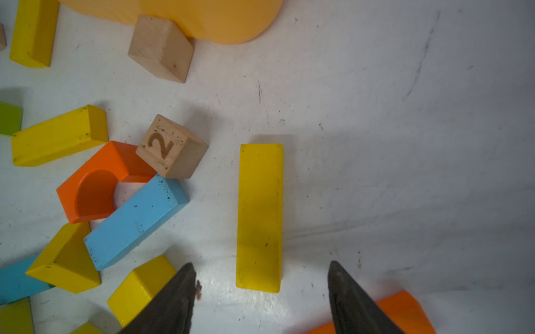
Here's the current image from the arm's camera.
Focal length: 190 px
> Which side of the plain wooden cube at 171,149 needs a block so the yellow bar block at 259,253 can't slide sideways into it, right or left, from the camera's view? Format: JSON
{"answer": "right"}
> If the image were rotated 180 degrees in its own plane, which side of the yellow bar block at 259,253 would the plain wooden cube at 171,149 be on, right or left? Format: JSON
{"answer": "right"}
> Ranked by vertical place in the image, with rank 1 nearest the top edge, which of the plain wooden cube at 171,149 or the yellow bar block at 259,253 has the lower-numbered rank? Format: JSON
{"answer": "the plain wooden cube"}
